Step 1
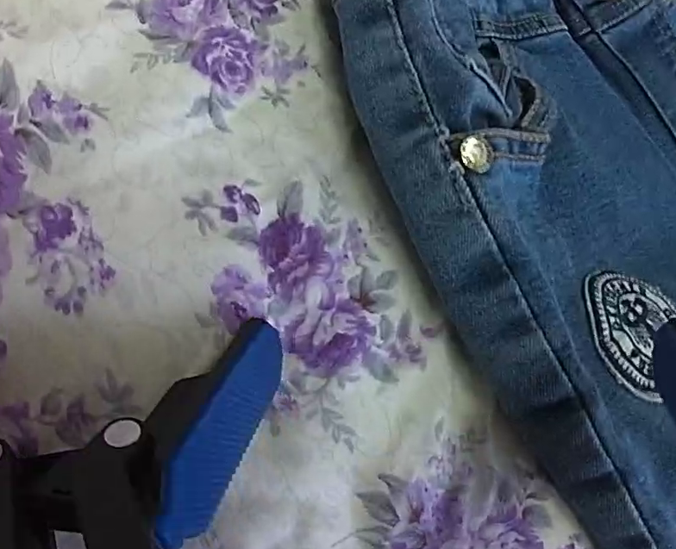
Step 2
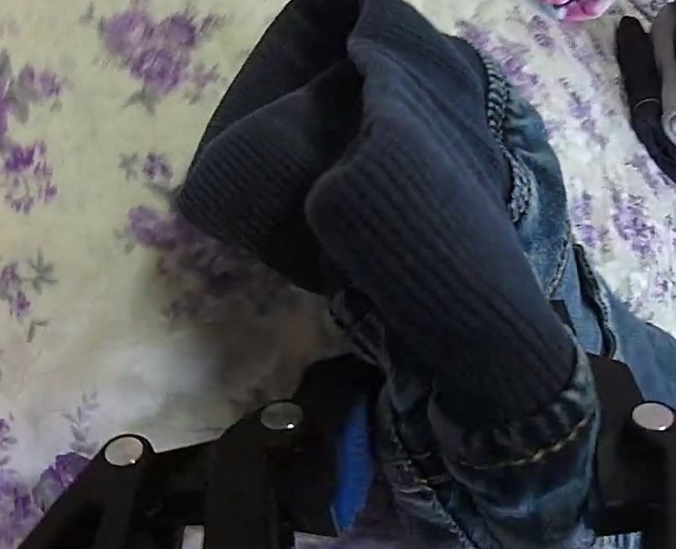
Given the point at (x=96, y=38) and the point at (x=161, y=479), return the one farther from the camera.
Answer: the point at (x=96, y=38)
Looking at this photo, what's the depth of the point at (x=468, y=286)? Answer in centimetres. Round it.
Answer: 7 centimetres
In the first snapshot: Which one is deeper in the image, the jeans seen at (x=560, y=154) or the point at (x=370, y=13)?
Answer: the jeans seen at (x=560, y=154)
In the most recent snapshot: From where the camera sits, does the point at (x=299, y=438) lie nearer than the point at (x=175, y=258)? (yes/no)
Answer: yes
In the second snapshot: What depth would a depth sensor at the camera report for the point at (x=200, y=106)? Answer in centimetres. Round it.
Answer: 18 centimetres
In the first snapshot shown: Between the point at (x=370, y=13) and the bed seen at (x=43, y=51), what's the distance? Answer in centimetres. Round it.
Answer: 9 centimetres
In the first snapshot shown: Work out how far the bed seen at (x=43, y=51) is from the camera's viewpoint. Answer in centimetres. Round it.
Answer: 11 centimetres
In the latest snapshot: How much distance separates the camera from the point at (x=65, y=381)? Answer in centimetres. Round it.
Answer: 12 centimetres
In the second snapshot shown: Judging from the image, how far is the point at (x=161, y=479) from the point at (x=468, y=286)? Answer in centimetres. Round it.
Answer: 6 centimetres
